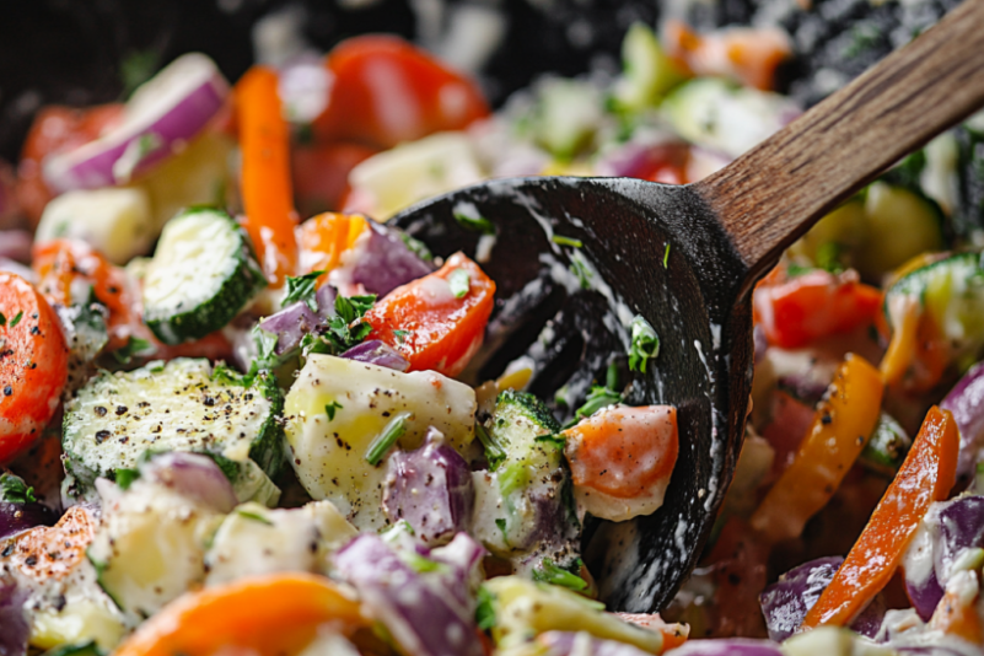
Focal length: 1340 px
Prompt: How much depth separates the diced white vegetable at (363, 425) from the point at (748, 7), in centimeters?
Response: 11.2 cm

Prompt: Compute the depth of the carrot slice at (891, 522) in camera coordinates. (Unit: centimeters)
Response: 21.4 cm

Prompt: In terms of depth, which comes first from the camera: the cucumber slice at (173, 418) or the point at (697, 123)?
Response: the cucumber slice at (173, 418)

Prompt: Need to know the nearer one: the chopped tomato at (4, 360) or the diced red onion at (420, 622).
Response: the diced red onion

